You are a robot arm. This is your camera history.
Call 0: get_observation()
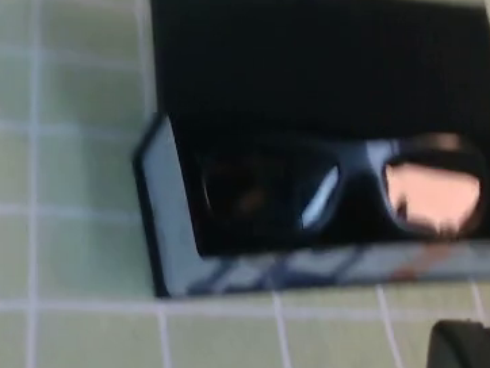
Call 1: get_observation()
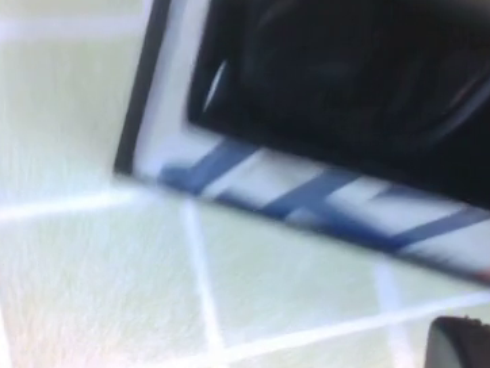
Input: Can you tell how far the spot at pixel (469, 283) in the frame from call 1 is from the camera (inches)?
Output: 8.6
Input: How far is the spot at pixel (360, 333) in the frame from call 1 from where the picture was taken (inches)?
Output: 8.0
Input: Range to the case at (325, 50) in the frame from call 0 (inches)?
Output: 13.1
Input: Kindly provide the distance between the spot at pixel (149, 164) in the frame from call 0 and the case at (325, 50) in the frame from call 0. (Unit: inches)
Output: 3.3
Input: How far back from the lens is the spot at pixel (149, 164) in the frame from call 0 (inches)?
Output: 12.4
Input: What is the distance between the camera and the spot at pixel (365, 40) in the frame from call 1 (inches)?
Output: 6.7
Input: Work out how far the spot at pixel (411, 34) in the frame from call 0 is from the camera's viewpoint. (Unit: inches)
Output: 14.1
